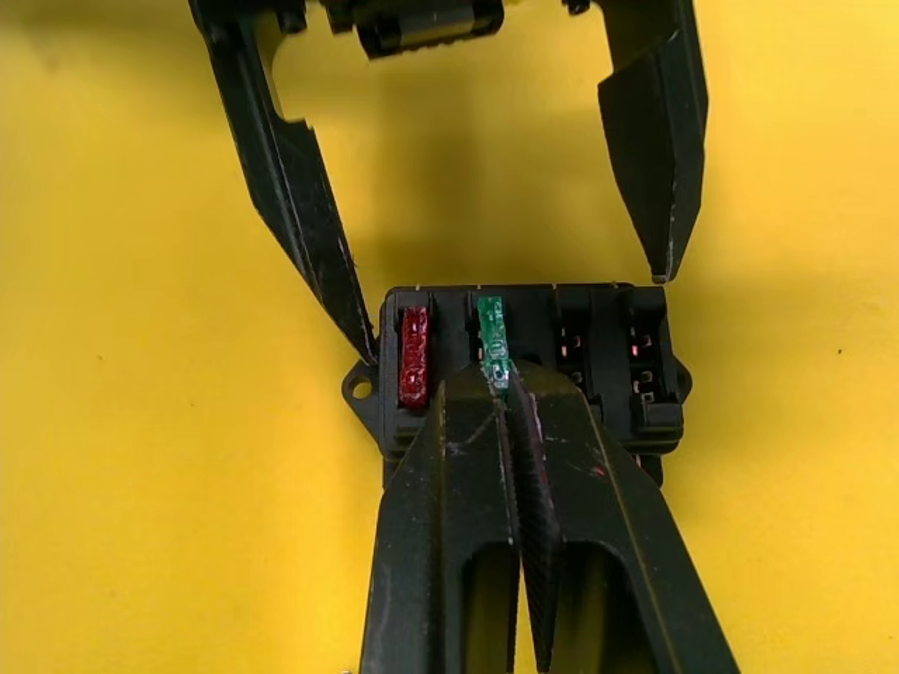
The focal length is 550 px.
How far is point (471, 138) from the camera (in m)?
0.17
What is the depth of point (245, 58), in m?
0.11
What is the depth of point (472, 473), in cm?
6.5
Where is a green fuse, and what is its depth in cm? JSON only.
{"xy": [497, 365], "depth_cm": 9.7}
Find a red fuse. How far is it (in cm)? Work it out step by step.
Position in the image: (413, 368)
Endpoints: (413, 308), (413, 407)
Apparent size = 407 − 308 = 99 px
Physical size ≈ 2.2 cm
Depth = focal length × physical size ÷ apparent size = 550 × 2.2 ÷ 99 = 12.2 cm
